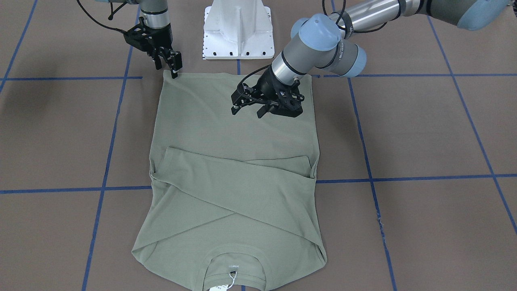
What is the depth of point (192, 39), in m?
1.07
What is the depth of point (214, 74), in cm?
98.8
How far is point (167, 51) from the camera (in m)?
0.87
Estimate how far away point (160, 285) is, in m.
0.71
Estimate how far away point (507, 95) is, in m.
1.02
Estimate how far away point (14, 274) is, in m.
0.71
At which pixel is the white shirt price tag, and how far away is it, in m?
(221, 287), 0.716 m
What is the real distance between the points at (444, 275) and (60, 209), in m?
1.07
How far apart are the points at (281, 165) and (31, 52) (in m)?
0.99
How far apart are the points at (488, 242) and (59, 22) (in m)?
1.63
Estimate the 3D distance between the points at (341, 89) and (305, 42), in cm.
48.6
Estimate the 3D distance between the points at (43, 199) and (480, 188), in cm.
129.7
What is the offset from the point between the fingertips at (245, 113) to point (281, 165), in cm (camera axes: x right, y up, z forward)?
10.7, -14.9, 7.2
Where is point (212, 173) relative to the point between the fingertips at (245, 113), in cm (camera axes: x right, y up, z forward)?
-10.1, -17.1, 4.9
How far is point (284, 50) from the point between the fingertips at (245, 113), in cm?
22.9
